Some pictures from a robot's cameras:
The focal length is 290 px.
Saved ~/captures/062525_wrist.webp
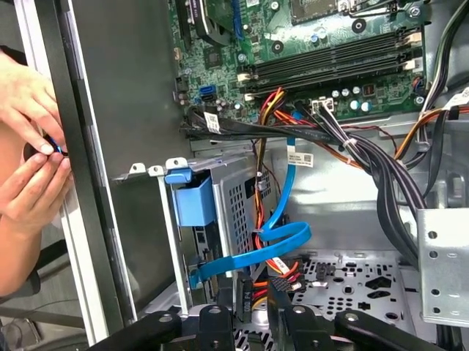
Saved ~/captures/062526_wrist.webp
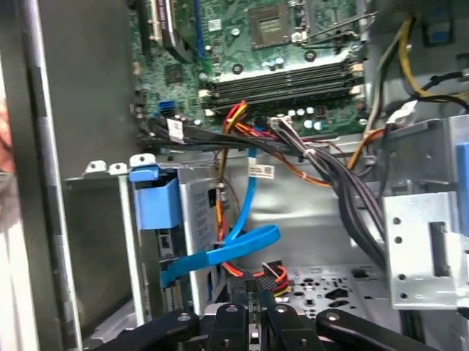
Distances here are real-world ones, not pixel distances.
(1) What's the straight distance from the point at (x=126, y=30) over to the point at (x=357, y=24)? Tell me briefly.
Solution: Around 246 mm.
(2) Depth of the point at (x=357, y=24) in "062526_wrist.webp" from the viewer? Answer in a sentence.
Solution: It's roughly 269 mm from the lens.
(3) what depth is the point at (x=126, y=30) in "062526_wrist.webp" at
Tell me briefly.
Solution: Maybe 328 mm.
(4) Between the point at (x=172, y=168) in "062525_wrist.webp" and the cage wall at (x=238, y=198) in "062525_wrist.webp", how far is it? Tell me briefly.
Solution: Close to 61 mm.
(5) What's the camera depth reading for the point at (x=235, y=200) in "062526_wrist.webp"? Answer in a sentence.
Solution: The camera is 306 mm from the point at (x=235, y=200) in "062526_wrist.webp".
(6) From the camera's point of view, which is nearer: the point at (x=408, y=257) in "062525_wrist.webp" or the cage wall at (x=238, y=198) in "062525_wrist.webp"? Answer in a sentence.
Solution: That would be the point at (x=408, y=257) in "062525_wrist.webp".
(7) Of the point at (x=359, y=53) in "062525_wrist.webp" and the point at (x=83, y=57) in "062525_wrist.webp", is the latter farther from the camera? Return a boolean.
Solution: False
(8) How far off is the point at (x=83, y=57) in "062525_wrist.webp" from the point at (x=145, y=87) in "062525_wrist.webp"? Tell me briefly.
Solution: Looks like 84 mm.
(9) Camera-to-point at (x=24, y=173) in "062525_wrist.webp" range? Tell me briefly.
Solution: Somewhere near 405 mm.
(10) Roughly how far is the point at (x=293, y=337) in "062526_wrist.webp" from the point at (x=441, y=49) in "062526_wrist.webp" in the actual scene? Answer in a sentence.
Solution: It's about 309 mm.
